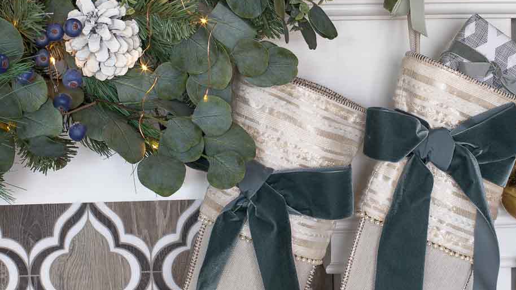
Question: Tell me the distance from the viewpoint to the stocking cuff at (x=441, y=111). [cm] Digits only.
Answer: 110.3

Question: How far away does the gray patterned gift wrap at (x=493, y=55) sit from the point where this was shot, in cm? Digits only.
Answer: 114.7

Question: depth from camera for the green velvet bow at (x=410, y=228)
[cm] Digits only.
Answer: 110.1

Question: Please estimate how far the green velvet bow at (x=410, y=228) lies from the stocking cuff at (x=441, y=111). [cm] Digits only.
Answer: 12.5

